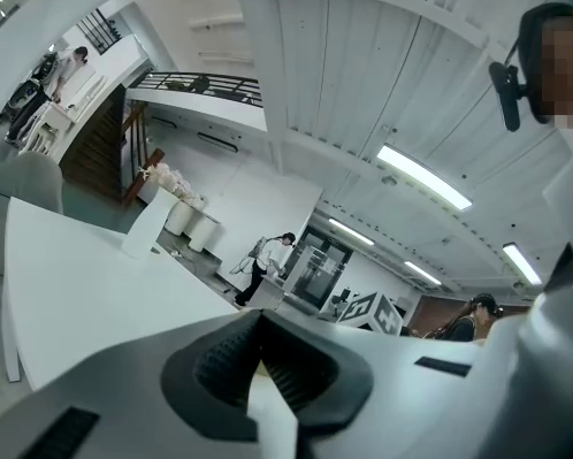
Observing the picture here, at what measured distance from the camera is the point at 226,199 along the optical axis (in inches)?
141.06

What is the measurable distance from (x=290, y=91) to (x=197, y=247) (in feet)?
10.046

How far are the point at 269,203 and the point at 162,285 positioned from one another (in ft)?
10.762

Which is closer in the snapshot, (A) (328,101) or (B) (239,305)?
(A) (328,101)

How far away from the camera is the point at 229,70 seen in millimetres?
3224

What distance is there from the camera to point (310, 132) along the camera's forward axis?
2481 mm

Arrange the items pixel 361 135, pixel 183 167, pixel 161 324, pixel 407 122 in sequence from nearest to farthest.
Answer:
1. pixel 161 324
2. pixel 407 122
3. pixel 361 135
4. pixel 183 167

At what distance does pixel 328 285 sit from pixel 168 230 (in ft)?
12.855

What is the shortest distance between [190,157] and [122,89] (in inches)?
134.49

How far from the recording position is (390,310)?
22.9 cm

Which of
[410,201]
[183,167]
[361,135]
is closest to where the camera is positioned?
[361,135]

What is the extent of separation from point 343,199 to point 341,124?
1.915 meters

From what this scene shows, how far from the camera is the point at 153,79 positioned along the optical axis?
320.5 centimetres

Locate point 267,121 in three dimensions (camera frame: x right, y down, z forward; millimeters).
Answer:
(-240, -1599, 2297)

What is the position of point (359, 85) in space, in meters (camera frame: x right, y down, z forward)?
(0.799, -1.444, 1.434)

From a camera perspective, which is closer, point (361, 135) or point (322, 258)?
point (361, 135)

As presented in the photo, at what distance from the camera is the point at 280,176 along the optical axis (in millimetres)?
3737

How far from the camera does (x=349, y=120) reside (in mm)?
1924

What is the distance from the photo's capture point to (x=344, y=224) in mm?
4048

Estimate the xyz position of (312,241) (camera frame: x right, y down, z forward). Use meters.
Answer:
(0.677, 0.301, 4.559)

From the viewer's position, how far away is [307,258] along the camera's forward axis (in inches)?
95.76

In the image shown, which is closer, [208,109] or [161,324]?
[161,324]

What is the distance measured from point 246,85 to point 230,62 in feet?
3.667
